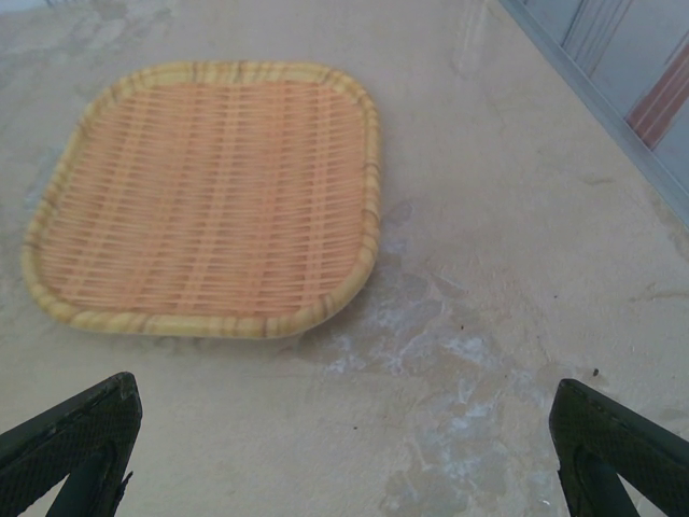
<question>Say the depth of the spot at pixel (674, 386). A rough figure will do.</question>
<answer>Maybe 21 cm.</answer>
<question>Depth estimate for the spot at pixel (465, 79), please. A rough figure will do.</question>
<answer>About 32 cm.</answer>
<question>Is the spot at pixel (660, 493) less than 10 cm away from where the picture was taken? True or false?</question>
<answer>True.</answer>
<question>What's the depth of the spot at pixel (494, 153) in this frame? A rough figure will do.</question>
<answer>28 cm, roughly.</answer>
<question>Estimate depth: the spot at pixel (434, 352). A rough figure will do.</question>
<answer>Roughly 22 cm.</answer>
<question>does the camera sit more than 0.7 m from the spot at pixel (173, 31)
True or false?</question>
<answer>False.</answer>
